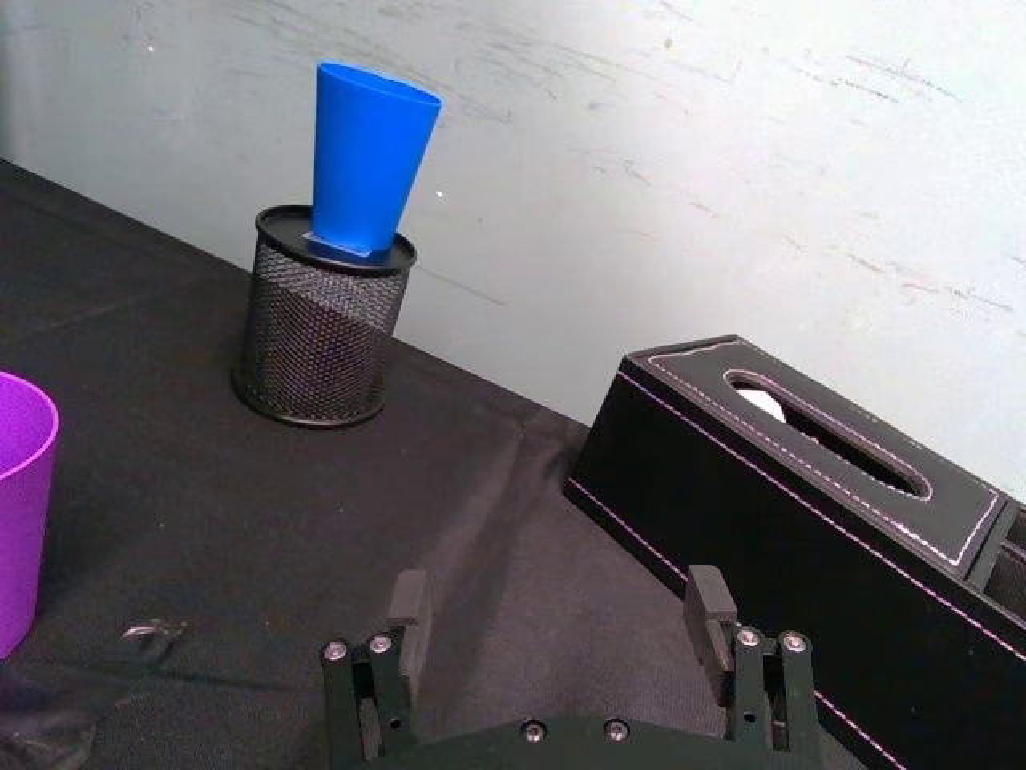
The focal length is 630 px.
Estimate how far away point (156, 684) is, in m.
0.21
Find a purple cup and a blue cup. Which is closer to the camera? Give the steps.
Purple cup: pixel (26, 408), depth ≈ 19.2 cm
Blue cup: pixel (375, 121), depth ≈ 29.6 cm
Comparison: 19.2 < 29.6
Answer: purple cup
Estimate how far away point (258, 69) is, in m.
0.71
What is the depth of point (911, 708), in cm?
25.5
